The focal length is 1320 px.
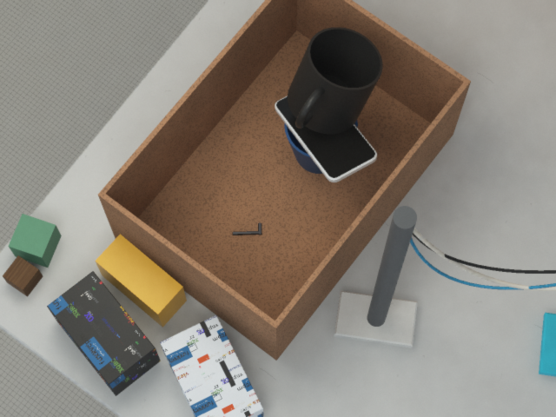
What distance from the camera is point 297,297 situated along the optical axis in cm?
148.0

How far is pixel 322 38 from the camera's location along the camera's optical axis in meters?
1.560

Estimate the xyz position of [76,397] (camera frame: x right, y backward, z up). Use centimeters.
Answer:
(-38.8, -254.0, -36.5)

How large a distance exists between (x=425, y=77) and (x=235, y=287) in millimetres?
353

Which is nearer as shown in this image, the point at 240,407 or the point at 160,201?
the point at 240,407

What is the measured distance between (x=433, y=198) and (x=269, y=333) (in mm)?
320

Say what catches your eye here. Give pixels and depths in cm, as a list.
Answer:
- mug (340, 67): 161.2 cm

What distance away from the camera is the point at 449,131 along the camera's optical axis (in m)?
1.677

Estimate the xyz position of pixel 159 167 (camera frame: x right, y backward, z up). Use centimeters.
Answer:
(-14.7, -163.1, 5.1)

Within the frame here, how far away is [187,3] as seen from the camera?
281.1 centimetres

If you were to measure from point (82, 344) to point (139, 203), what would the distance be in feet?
0.655

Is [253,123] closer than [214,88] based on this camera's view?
No

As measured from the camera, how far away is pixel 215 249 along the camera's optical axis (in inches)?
65.85

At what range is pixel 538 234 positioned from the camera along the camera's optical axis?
5.516 ft

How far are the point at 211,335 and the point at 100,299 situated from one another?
14.1 cm

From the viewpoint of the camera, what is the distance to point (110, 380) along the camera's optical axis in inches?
60.95

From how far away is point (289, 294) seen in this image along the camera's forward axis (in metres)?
1.653
